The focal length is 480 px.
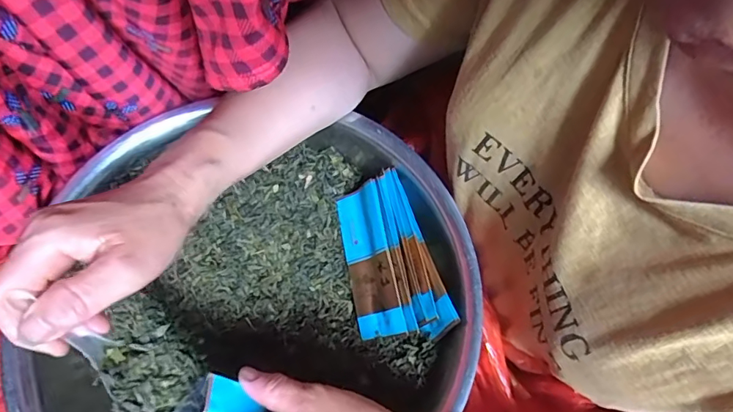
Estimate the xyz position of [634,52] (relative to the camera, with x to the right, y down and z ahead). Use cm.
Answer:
(13.1, -7.5, 23.6)

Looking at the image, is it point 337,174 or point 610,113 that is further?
point 337,174

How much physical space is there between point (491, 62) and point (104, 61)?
26.0cm

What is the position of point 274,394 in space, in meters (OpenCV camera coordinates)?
(-0.057, 0.117, 0.301)

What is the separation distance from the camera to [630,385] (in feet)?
0.869

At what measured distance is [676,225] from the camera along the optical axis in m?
0.242

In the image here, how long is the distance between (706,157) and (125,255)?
0.292 metres

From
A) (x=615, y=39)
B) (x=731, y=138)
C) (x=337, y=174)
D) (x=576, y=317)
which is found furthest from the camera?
(x=337, y=174)

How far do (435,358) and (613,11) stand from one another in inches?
10.25

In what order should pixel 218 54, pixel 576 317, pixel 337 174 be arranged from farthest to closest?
pixel 337 174 > pixel 218 54 > pixel 576 317

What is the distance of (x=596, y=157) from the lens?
10.39 inches

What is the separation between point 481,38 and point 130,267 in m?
0.241

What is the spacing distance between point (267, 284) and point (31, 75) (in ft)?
0.746

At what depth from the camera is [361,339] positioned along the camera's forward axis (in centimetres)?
41.6

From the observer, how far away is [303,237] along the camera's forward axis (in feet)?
1.385

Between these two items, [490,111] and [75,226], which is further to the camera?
[490,111]

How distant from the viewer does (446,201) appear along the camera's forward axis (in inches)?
15.44

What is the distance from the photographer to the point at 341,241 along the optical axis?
0.442 metres

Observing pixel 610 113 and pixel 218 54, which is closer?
pixel 610 113

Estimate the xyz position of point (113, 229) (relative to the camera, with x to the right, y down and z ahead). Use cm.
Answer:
(-13.5, 1.3, 25.9)

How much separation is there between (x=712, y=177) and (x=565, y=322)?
0.376 feet

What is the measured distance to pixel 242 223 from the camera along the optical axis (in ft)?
1.320

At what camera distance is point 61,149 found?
0.400m
